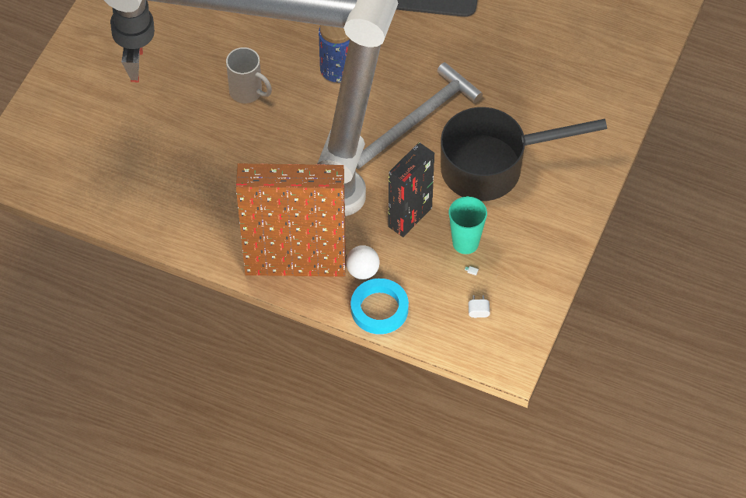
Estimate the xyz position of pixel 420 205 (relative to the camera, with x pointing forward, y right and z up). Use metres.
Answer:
(3.969, 0.094, 0.088)

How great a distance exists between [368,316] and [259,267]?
0.775 ft

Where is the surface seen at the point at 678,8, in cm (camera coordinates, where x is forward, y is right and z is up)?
(431.0, 66.3, 52.0)

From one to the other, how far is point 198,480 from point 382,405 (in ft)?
1.571

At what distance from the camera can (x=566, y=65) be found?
4229mm

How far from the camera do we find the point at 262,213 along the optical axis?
148.02 inches

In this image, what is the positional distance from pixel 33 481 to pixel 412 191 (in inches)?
53.72

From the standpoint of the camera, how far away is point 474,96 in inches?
163.65

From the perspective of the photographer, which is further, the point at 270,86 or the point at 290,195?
the point at 270,86

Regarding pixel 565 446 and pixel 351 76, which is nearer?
pixel 351 76

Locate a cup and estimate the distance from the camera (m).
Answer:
(467, 223), 3.979 m

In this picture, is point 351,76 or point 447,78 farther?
point 447,78

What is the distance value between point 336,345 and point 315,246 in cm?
106.6

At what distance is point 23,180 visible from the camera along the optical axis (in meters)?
4.072

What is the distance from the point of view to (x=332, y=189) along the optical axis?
368.6 centimetres

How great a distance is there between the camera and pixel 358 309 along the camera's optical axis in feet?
12.737

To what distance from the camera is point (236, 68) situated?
13.693ft

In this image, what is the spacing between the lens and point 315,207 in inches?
147.19
